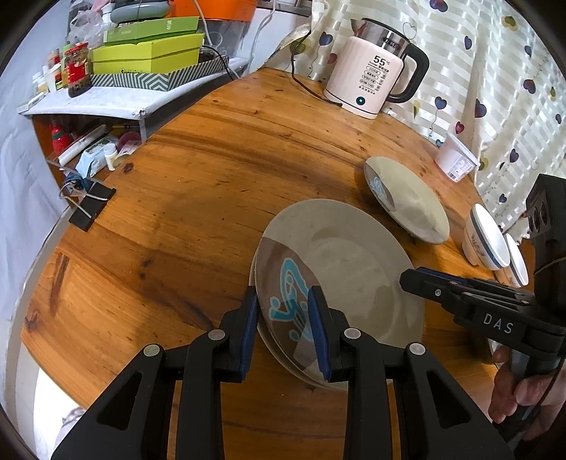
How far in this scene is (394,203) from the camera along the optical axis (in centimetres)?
23.6

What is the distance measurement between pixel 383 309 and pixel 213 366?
0.131m

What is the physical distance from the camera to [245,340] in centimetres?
7.7

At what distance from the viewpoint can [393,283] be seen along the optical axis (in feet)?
0.520

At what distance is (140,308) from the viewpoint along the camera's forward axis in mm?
119

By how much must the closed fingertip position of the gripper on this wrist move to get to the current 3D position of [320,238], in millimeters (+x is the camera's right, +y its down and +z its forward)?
(29, -34, 27)

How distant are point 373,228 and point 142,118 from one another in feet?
1.196

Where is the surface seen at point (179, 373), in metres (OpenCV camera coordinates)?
(-0.038, 0.051, 0.063)

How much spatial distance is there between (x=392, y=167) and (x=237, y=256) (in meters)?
0.256

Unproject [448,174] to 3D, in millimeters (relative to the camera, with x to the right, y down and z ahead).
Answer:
(407, -151, 397)

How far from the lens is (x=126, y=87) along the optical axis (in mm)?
279

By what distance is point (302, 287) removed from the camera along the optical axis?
0.423 ft

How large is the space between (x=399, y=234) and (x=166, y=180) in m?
0.254

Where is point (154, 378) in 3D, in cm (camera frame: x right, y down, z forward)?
(-4.2, 4.7, 5.1)

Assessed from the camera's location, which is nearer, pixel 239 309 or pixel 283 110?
pixel 239 309

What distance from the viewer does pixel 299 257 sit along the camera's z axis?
5.55 inches

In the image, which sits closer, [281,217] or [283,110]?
[281,217]

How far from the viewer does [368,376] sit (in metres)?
0.054

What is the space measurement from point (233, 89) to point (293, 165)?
0.235m

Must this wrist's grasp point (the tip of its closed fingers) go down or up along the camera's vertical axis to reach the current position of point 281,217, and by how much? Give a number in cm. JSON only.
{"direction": "up", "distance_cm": 4.8}

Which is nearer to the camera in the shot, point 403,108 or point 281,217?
point 281,217

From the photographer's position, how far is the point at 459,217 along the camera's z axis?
309mm

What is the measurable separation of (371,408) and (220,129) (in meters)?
0.291

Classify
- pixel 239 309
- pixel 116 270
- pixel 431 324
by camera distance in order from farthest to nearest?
pixel 431 324 → pixel 116 270 → pixel 239 309

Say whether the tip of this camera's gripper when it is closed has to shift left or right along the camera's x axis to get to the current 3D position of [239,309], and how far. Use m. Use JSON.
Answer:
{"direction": "left", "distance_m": 0.019}

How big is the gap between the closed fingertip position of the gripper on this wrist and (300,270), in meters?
0.019

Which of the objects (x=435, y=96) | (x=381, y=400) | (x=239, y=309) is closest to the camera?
(x=381, y=400)
